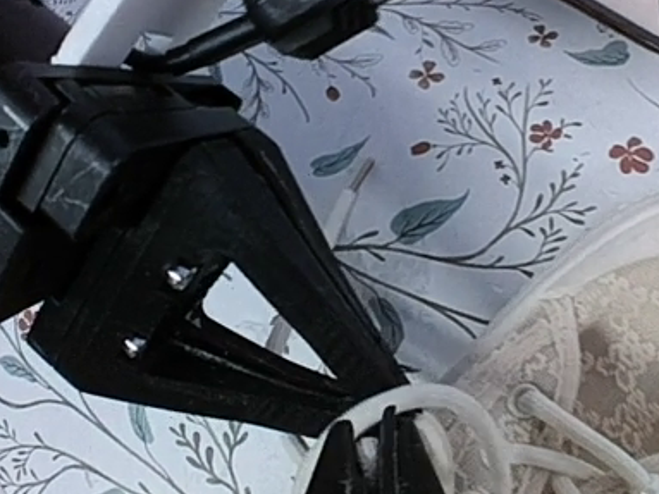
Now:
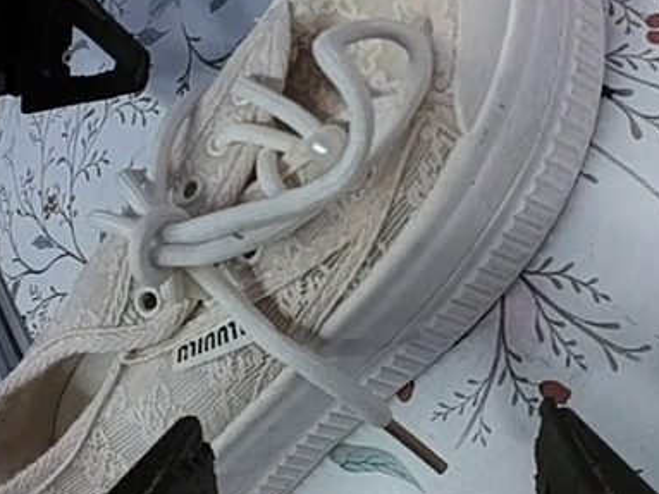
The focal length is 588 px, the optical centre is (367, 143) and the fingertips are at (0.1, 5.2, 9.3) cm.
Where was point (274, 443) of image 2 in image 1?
out of view
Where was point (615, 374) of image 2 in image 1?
out of view
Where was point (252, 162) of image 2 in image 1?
[543, 486]
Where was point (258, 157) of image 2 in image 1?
[557, 484]
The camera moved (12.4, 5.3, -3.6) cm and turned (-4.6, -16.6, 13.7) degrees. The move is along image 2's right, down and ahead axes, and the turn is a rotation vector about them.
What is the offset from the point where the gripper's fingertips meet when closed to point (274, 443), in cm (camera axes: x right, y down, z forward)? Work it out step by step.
Same point in image 1: out of view, so can't triangulate
Depth ≈ 13.8 cm
Right of the camera ≈ -2.4 cm
Down from the camera ≈ 7.8 cm
Offset = (right, down, depth) - fingertips = (-2.4, 7.8, 13.8) - (0.1, 5.2, 9.3) = (-2.5, 2.6, 4.5) cm
Between the fingers? no
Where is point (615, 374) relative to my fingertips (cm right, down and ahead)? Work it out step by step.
Same point in image 1: out of view, so can't triangulate
Depth ≈ 12.4 cm
Right of the camera ≈ 5.9 cm
Down from the camera ≈ 5.5 cm
Offset = (right, down, depth) - fingertips = (5.9, 5.5, 12.4) - (0.1, 5.2, 9.3) = (5.8, 0.3, 3.1) cm
Between the fingers? no
